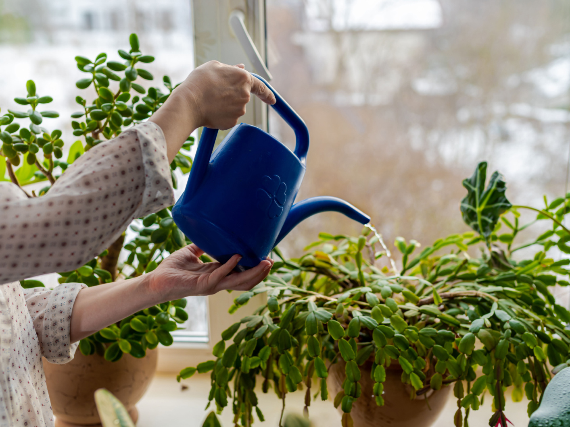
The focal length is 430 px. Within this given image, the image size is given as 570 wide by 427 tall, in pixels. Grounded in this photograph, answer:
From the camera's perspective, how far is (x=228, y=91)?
49 cm

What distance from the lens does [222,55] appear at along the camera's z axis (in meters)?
0.99

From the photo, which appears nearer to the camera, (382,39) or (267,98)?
(267,98)

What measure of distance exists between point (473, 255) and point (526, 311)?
0.39m

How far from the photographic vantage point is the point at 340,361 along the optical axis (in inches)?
32.3

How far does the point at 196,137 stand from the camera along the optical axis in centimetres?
105

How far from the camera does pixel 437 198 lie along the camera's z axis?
3.60 feet

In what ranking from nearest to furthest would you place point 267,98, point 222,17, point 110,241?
point 110,241, point 267,98, point 222,17

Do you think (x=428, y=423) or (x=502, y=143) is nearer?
(x=428, y=423)

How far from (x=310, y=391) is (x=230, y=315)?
276 millimetres

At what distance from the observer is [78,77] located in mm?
1060

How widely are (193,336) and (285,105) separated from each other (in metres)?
0.81

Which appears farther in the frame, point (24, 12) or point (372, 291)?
point (24, 12)

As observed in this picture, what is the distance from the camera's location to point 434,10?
996 mm

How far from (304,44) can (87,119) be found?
0.53 meters

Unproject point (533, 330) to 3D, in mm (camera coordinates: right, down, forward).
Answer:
(411, 194, 704)

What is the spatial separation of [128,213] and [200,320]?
2.61 ft

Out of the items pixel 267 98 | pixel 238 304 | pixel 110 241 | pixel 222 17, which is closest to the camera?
pixel 110 241

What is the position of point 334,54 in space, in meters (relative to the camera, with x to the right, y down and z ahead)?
(0.12, -0.39, 1.03)

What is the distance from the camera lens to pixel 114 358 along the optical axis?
807mm

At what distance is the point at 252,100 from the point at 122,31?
0.36 meters

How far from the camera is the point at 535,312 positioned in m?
0.81

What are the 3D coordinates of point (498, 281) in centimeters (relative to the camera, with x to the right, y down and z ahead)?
(43, 14, 85)
